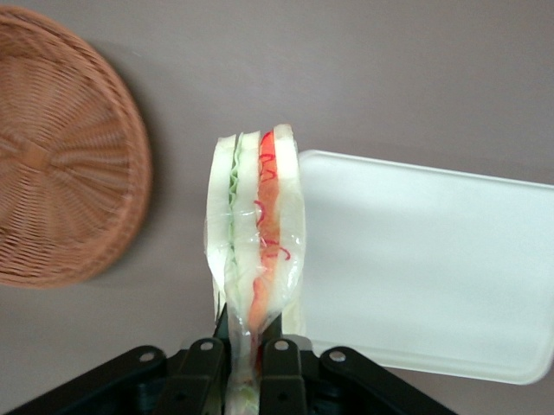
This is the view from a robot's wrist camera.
(1) Along the viewing direction, how far away is the sandwich seen at [256, 233], in cm? Number only.
Solution: 16.2
(2) How far off is the cream tray seen at [424, 269] from whoever took this picture, in cm? Number only.
Solution: 41.9
(3) Distance of the surface at [294, 349] from the lens, in cm? Number only.
Solution: 11.5
(4) What distance separates the reddish-brown basket seen at [61, 207] from the camera, in cm? Number only.
Solution: 40.2
